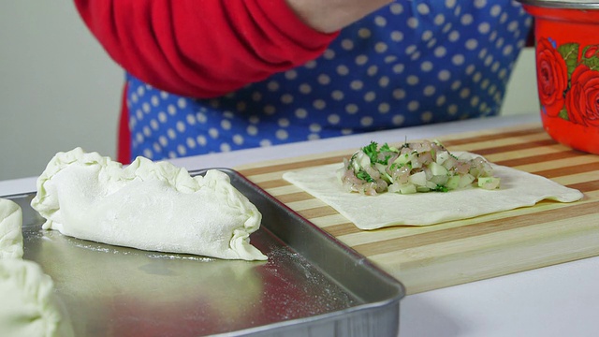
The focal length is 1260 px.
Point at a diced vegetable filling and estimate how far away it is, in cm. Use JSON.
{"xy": [413, 170], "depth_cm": 90.7}
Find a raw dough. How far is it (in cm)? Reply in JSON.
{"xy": [429, 201], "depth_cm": 88.6}
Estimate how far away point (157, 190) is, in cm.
84.1
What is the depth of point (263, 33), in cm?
107.0
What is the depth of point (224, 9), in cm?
106.5
